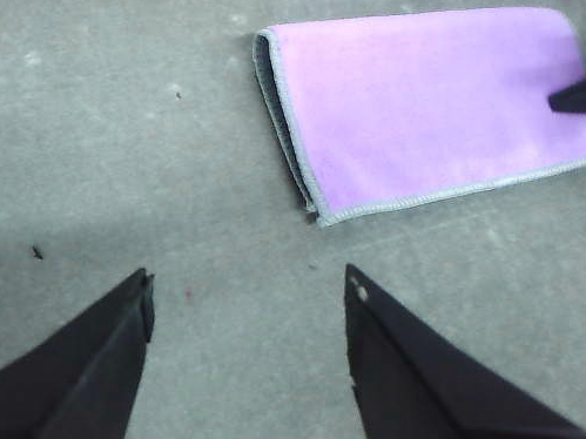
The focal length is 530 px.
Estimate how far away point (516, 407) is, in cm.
7.4
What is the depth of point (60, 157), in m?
0.278
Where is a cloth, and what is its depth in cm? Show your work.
Position in the image: (402, 110)
Opposite edges: (409, 14), (450, 196)
Size in the image = √((450 - 409)² + (196 - 14)²) = 187 px
True size ≈ 12.7 cm
Distance from the camera = focal length × true size / size in the image = 530 × 12.7 / 187 = 36.0 cm
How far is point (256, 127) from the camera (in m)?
0.315
